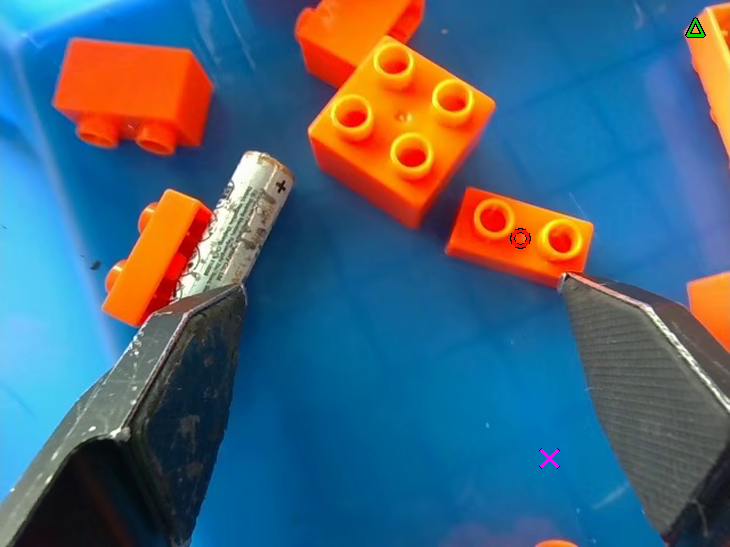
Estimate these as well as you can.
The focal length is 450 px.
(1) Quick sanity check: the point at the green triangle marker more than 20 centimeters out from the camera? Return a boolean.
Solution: false
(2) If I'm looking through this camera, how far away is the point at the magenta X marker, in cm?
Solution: 10.5 centimeters
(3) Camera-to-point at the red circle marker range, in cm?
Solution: 10.6 centimeters
